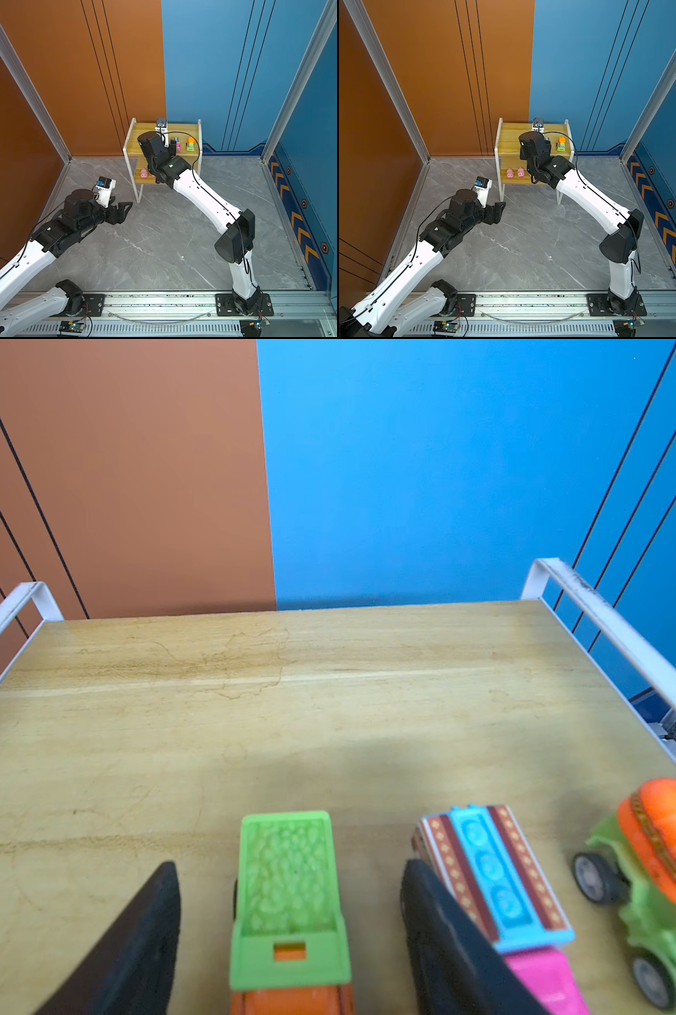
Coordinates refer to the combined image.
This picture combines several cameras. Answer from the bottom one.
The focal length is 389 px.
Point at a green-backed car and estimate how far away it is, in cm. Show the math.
Location: (287, 922)
Edge pixels: (234, 918), (342, 913)
Span in pixels = √((342 − 234)² + (918 − 913)²) = 108 px
Physical span ≈ 2.5 cm
Distance = focal length × physical span ÷ span in pixels = 389 × 2.5 ÷ 108 = 9.0 cm
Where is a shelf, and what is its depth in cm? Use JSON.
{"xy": [649, 653], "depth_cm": 15.2}
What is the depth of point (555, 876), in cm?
12.0
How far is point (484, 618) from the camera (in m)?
0.212
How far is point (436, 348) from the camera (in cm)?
28.9
